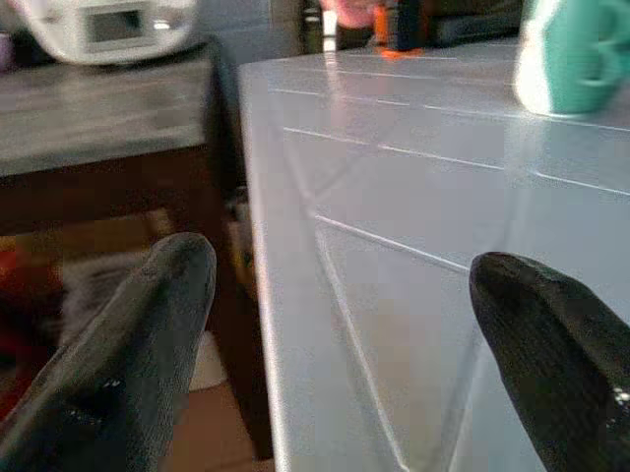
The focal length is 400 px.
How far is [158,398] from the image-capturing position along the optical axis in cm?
7.0

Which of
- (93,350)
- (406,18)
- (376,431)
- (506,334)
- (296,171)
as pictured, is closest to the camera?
(93,350)

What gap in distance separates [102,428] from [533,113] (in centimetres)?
35.9

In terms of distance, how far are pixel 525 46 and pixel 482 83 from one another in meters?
0.104

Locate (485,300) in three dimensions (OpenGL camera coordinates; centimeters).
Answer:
(4.0, -1.5, -9.4)

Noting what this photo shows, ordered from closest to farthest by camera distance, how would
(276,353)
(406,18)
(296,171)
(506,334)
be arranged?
(506,334), (276,353), (296,171), (406,18)

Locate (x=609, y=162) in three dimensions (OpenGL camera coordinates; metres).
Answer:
(0.179, 0.046, -0.241)

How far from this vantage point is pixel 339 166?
27.2cm

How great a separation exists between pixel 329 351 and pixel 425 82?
38.7 cm

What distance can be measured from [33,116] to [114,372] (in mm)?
556

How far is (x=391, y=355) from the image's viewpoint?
0.135 m

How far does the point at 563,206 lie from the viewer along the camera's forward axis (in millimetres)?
205

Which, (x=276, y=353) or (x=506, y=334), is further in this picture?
(x=276, y=353)

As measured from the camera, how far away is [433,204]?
0.218 meters

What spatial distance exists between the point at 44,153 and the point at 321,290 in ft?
1.127

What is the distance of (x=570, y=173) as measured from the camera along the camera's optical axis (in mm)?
234

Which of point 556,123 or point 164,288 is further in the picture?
point 556,123

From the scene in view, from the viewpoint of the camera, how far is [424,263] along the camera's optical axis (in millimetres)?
175

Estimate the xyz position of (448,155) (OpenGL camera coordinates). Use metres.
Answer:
(0.089, 0.055, -0.270)

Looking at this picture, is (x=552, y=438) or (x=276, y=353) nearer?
(x=552, y=438)

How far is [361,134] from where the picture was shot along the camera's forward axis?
322mm

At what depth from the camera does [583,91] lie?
284 mm

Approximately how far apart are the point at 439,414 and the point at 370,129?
255 mm
